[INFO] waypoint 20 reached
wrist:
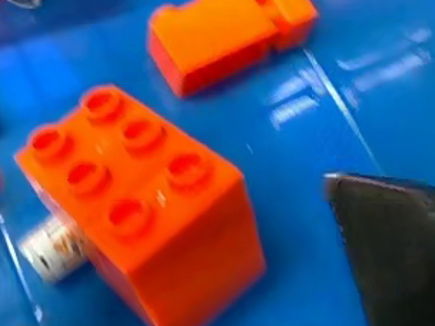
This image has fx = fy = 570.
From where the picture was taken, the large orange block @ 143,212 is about 104 millimetres away.
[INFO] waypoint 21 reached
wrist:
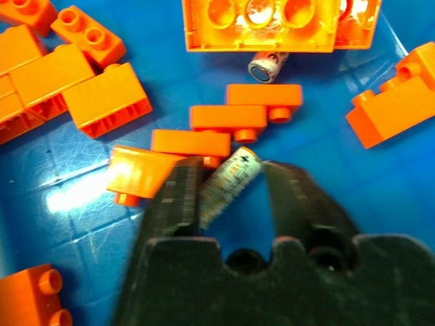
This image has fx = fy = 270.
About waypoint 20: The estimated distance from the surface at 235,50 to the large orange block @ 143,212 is 63 millimetres.
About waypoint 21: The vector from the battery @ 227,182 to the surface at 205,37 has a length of 62 millimetres.
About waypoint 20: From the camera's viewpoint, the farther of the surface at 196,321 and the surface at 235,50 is the surface at 235,50.
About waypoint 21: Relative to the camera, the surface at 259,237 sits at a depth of 112 millimetres.
